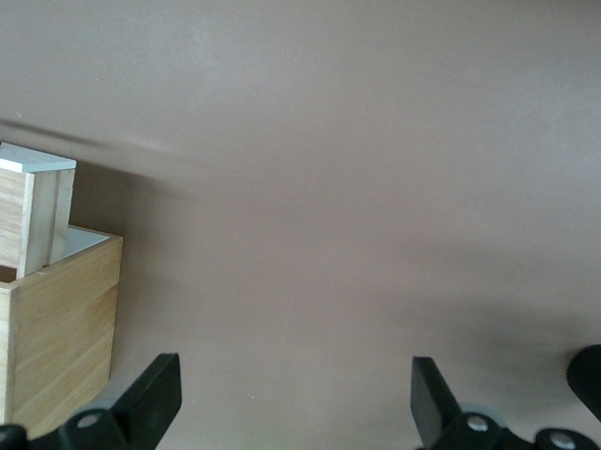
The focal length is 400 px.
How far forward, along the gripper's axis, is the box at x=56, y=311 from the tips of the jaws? About 30.2 cm.
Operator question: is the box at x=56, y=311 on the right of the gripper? No.
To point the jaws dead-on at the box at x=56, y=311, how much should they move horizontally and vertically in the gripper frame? 31.1 cm left; 8.4 cm down.
